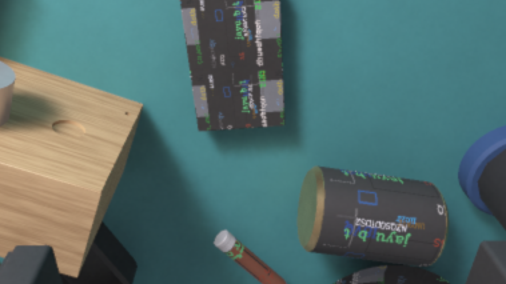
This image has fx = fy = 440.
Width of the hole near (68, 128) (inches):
0.9 inches
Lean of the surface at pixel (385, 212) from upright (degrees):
47 deg
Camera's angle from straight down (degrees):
30 deg
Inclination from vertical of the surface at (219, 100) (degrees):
90 deg
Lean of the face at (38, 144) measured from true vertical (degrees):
0 deg
